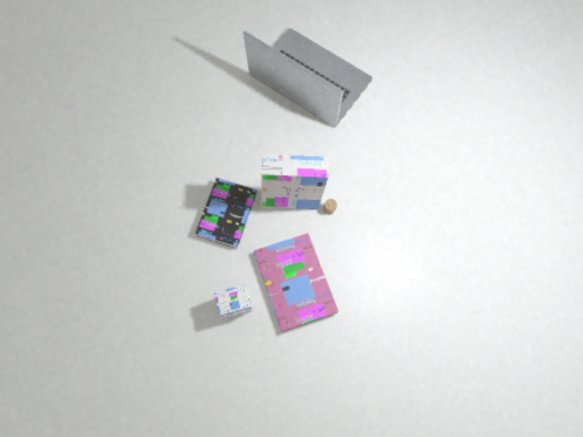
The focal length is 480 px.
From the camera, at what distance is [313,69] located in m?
1.548

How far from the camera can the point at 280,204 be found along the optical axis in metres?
1.362

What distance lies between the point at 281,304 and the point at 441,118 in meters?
0.772

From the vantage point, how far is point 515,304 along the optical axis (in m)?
1.327

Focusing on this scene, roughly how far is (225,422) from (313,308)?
369mm

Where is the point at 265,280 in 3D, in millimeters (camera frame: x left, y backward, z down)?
(71, -1283, 168)

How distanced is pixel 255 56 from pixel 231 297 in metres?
0.701

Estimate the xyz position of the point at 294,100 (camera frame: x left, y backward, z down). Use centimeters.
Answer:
(-0.7, -149.8, -36.0)

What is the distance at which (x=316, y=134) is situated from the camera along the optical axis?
1479 mm

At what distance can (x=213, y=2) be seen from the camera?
1635 mm

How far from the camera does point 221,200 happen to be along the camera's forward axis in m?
1.356

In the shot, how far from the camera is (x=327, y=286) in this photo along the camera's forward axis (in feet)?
4.226

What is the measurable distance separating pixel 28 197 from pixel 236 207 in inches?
23.76

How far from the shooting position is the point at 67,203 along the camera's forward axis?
1347 millimetres

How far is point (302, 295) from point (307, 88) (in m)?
0.582

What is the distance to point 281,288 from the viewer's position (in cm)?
127.8

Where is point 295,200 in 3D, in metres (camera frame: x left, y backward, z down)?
(-0.011, -1.332, -0.048)

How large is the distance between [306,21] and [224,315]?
101.4 cm
